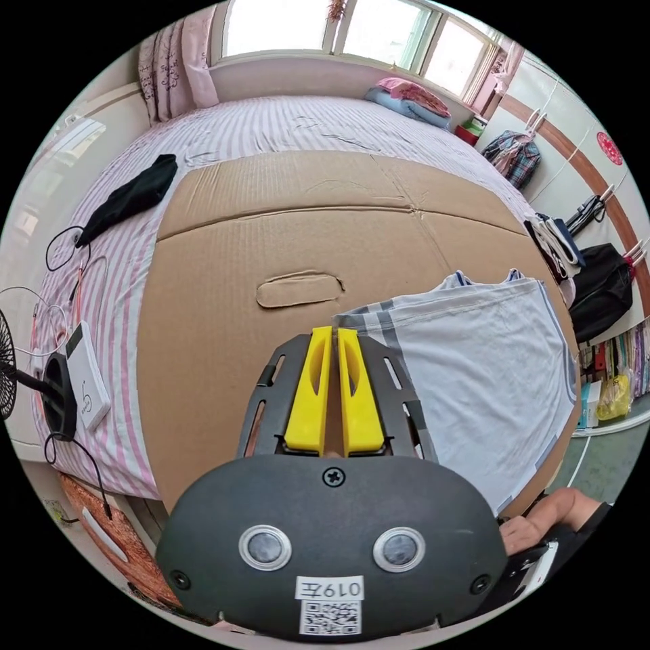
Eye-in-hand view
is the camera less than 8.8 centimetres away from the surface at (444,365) No
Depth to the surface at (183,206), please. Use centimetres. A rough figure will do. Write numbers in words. Twenty-seven centimetres
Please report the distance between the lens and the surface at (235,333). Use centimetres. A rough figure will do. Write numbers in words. Twenty-one centimetres
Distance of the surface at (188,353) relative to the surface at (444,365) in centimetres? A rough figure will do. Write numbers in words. Thirty-two centimetres
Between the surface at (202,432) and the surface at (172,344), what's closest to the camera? The surface at (202,432)
